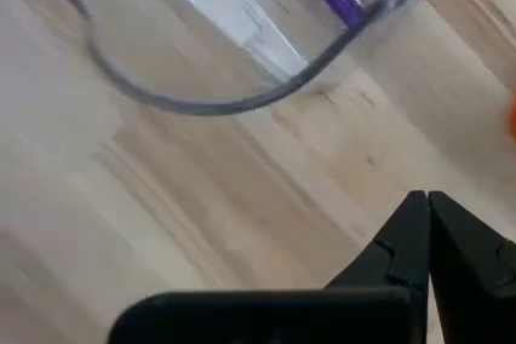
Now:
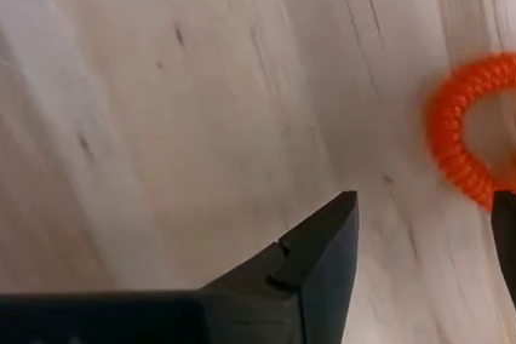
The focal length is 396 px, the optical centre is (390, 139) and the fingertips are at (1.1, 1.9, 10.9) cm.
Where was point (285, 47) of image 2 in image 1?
[419, 140]
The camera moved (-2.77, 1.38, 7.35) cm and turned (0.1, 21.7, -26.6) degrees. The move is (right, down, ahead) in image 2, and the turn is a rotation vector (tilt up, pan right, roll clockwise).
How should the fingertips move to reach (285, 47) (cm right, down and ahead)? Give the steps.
Same point in image 1: (419, 140)
Lens distortion: small
Without the rotation = (419, 140) rotated by (-0.1, -21.7, 26.6) degrees = (267, 119)
Disparity in y = 119 - 47 = 72 px
Pixels from centre = 119 - 139 = -20 px
Depth = (focal length · move down - pixels from centre · move ahead) / disparity = (396 · 1.38 - (-20) · 7.35) / 72 = (546.48 - (-147)) / 72 = 693.48 / 72 = 9.6 cm
Right of the camera = (x - centre x) · depth / focal length = (285 - 390) · 9.6 / 396 = -2.5 cm
Down from the camera = (y - centre y) · depth / focal length = (47 - 139) · 9.6 / 396 = -2.2 cm
Offset = (right, down, depth) - fingertips = (-2.5, -2.2, 9.6) - (1.1, 1.9, 10.9) = (-3.6, -4.1, -1.3) cm
If I closed now, would that point be between the fingertips? no
